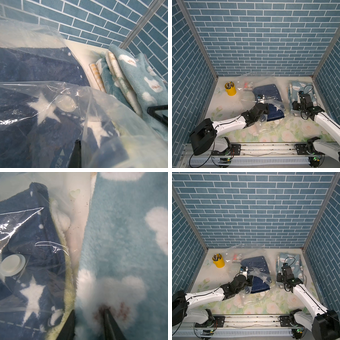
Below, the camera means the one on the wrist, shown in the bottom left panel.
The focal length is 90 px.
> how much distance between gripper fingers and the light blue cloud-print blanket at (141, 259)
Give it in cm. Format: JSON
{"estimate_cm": 7}
